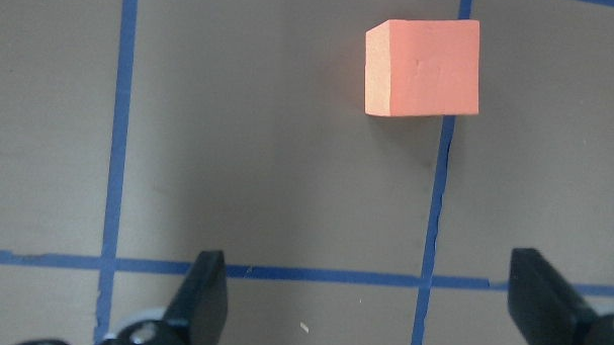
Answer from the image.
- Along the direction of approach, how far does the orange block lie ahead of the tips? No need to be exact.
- 6 inches
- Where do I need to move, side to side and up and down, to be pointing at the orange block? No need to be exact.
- right: 2 inches, up: 2 inches
